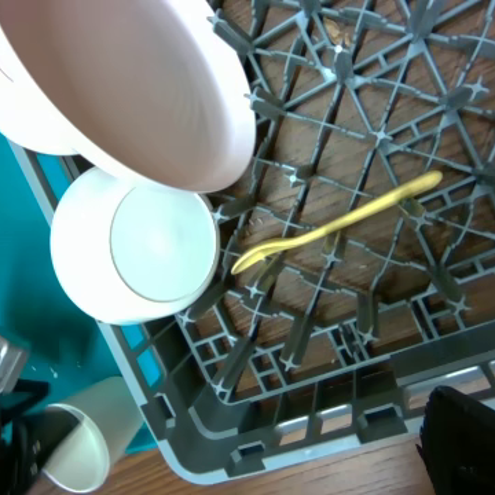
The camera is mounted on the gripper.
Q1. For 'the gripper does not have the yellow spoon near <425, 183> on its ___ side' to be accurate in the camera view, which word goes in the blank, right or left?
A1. Left.

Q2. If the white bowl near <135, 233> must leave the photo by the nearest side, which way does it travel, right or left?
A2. Left.

